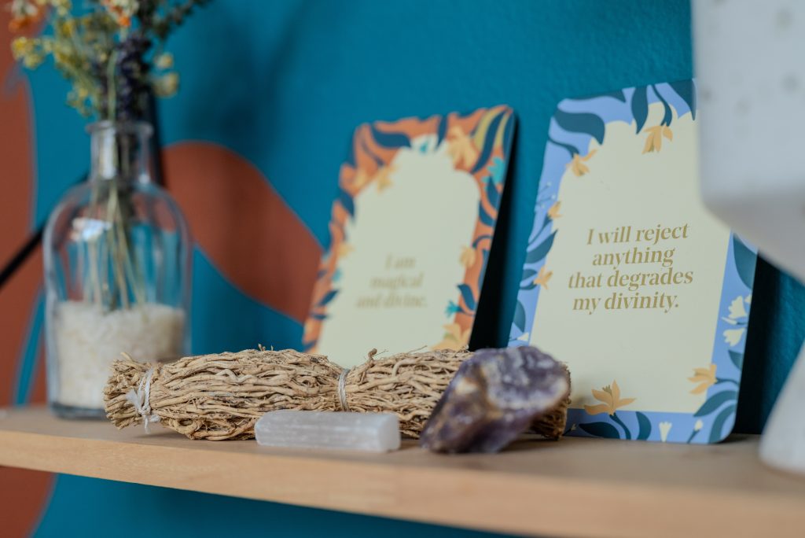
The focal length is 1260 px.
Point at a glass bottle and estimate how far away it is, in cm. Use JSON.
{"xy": [112, 271], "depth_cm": 51.7}
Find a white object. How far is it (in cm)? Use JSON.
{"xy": [328, 430], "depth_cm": 37.4}
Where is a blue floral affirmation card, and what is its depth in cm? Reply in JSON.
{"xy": [636, 270], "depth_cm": 41.9}
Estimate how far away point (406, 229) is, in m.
0.490
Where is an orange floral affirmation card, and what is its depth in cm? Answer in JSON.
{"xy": [410, 236], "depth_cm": 48.7}
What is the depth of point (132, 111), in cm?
54.4
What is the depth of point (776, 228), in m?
0.329
